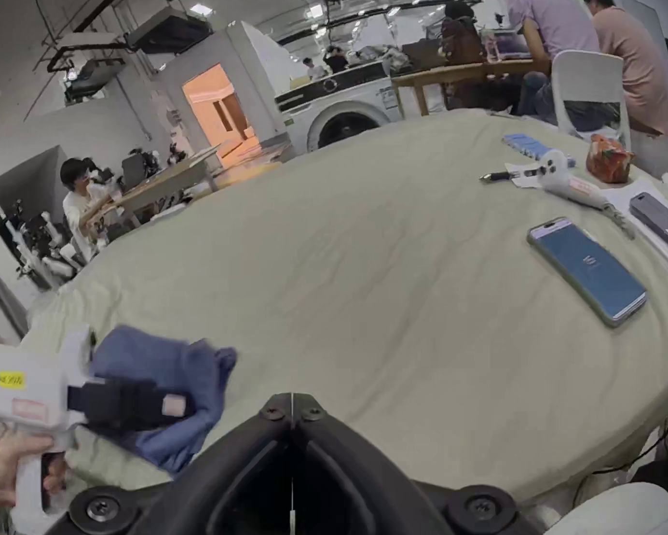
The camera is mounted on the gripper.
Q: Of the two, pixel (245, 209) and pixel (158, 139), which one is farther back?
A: pixel (158, 139)
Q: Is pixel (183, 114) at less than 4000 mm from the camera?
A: no
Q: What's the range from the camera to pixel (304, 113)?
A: about 1216 mm
